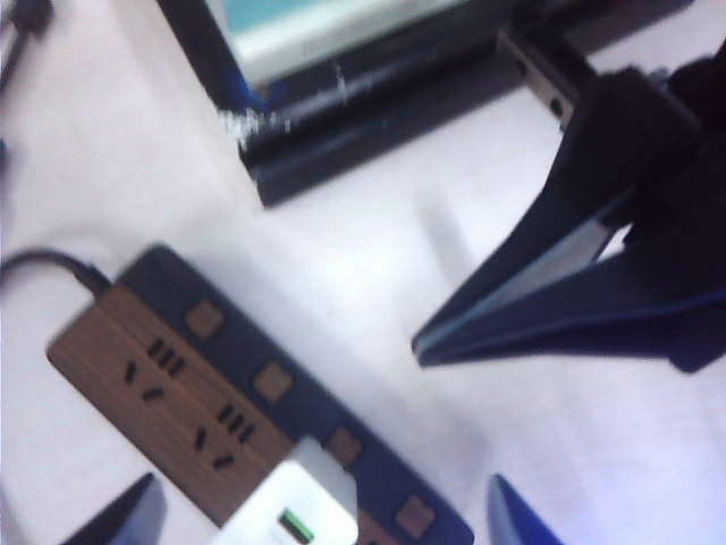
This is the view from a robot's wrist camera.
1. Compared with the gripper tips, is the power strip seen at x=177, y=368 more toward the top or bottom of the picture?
top
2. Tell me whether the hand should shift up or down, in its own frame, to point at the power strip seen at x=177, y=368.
down
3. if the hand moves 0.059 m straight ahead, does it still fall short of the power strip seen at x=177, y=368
yes
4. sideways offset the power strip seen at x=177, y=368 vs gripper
left by 0.078 m
